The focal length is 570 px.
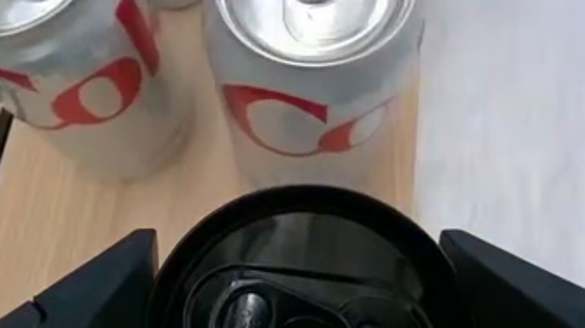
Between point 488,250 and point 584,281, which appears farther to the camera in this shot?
point 584,281

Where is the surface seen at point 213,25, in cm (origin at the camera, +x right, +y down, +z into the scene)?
(-2.1, -3.7, 15.0)

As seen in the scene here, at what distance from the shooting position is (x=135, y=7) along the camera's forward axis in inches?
6.64

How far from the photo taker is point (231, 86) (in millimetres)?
158

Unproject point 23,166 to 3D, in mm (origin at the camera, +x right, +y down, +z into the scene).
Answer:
(-125, 1, 253)

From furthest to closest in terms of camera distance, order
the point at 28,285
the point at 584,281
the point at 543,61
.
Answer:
the point at 543,61 → the point at 584,281 → the point at 28,285

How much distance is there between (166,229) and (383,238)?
6.52 inches

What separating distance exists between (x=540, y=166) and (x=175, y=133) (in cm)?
19.2

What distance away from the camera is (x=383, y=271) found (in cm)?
9.4

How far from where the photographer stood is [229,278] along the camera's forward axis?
9.2cm

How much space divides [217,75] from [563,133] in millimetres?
226

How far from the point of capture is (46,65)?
0.154 meters

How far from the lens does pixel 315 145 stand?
17.7 centimetres

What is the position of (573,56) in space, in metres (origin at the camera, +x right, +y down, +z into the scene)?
(0.157, -0.061, 0.330)

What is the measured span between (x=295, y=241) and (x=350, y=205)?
0.037 ft

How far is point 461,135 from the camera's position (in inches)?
12.32

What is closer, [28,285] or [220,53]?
[220,53]

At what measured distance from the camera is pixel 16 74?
0.505 feet

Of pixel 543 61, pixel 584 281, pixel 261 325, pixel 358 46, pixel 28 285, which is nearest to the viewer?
pixel 261 325

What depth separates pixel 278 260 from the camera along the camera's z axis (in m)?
0.093

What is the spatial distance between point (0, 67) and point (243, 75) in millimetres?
69

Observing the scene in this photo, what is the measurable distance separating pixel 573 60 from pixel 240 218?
29.4 cm

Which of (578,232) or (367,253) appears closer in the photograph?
(367,253)
